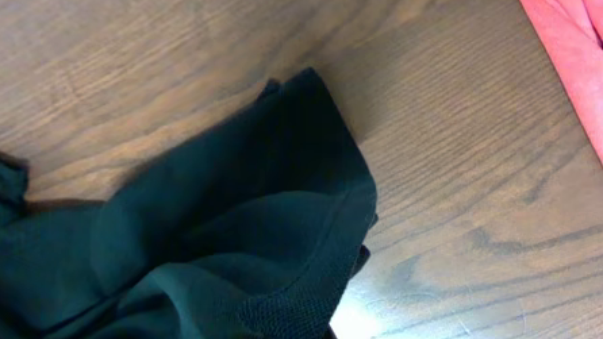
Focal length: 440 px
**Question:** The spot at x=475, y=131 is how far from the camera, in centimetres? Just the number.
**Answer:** 36.4

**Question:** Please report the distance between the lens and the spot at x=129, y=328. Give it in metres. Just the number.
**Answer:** 0.374

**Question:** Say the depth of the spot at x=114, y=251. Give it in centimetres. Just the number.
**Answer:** 39.5

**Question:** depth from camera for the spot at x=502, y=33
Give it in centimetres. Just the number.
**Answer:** 36.2

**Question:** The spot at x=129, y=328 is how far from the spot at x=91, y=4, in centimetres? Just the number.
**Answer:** 29.8

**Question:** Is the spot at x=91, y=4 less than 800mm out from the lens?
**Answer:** Yep

